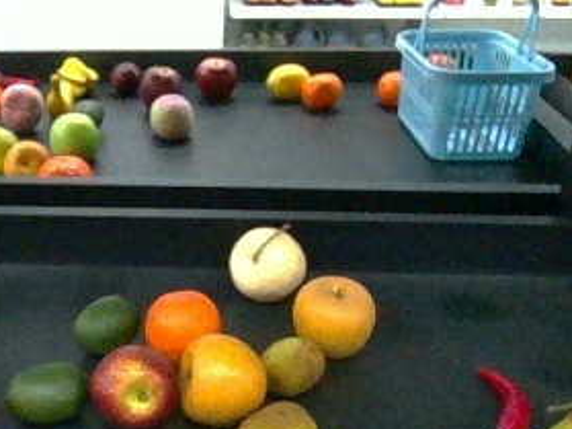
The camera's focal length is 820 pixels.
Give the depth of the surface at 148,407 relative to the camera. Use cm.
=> Approximately 73 cm.
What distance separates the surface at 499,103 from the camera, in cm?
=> Close to 157 cm.
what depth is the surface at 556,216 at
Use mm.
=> Approximately 1182 mm.
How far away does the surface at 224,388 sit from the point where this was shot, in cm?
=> It's about 75 cm away.
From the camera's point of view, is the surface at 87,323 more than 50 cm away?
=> Yep.
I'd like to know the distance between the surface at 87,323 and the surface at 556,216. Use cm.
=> I get 67 cm.
